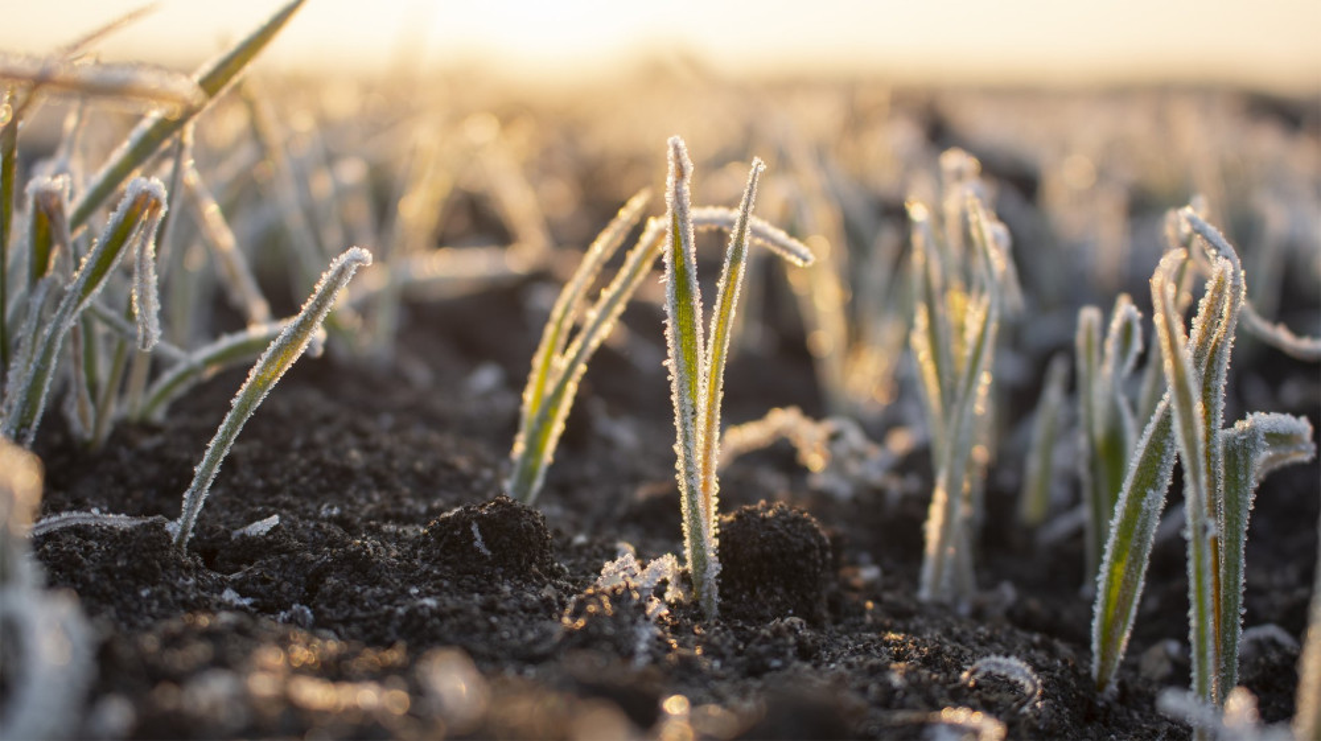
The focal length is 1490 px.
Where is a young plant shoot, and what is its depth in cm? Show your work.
Location: (600, 322)
Edge pixels: (505, 489), (708, 206)
Apparent size = √((708 - 505)² + (489 - 206)²) = 348 px
True size ≈ 6.5 cm
Distance = focal length · true size / apparent size = 1490 · 6.5 / 348 = 27.8 cm
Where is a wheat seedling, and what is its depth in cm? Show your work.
Location: (957, 374)
Edge pixels: (949, 600), (964, 184)
Apparent size = √((964 - 949)² + (600 - 184)²) = 416 px
True size ≈ 8.2 cm
Distance = focal length · true size / apparent size = 1490 · 8.2 / 416 = 29.4 cm
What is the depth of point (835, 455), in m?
0.335
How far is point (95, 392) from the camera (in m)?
0.284
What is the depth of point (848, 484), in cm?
33.6
